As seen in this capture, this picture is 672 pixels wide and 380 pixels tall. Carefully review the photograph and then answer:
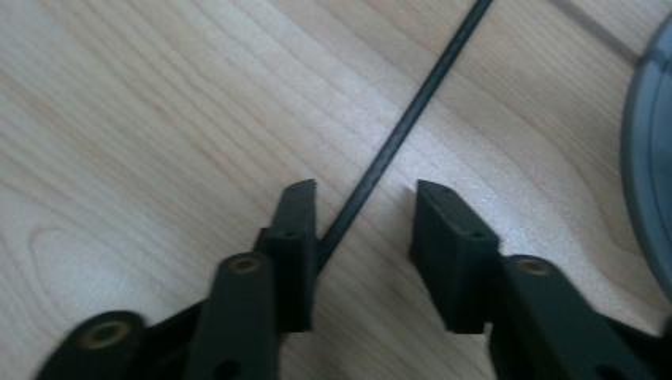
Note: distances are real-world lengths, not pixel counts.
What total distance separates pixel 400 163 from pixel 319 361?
0.068 m

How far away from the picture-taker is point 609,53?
11.6 cm

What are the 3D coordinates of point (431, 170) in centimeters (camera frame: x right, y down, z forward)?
(3.1, -0.6, 11.3)

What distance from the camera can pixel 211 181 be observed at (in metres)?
0.113

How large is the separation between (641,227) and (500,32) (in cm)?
7.7

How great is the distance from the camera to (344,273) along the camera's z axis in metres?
0.110

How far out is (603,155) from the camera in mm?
112

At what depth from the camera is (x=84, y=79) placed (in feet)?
0.384

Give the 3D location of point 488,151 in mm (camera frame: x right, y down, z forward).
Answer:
(50, -13, 113)

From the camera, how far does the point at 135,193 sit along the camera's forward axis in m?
0.113

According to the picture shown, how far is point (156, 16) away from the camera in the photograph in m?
0.119

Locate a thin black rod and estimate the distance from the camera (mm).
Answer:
[397, 133], 113 mm

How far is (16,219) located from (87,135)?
0.116 feet

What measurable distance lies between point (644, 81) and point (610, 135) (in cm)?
2.0

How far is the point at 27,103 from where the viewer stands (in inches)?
4.59
